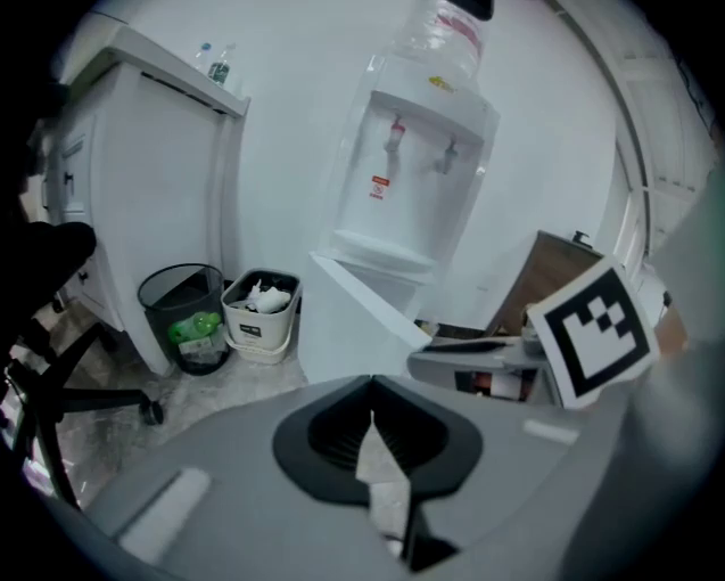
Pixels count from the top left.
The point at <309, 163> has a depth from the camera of 461 millimeters.
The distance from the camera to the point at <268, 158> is 437 millimeters.
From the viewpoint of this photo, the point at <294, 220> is 547 millimeters away.
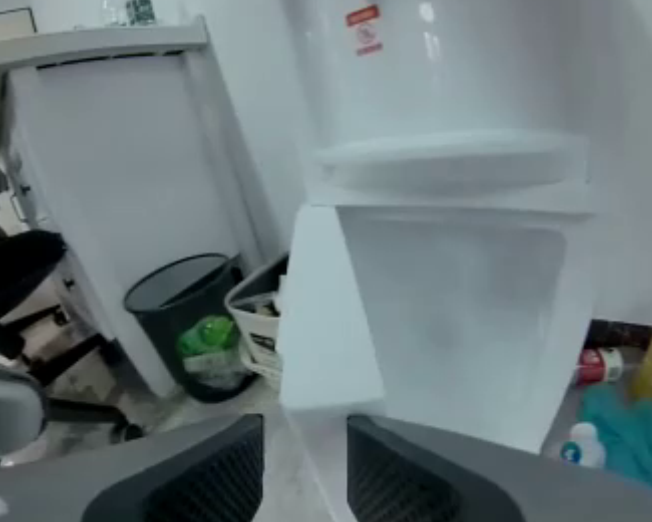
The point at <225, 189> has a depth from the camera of 759 millimeters.
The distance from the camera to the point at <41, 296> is 1034 millimeters.
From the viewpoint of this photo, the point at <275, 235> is 799 millimeters away.
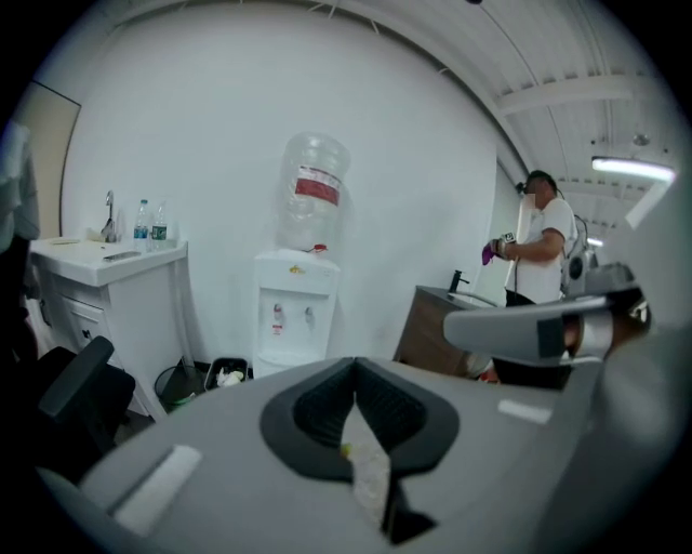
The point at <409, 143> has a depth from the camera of 782 millimeters.
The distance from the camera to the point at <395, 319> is 1094 millimeters.
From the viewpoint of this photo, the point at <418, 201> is 910 millimeters away.
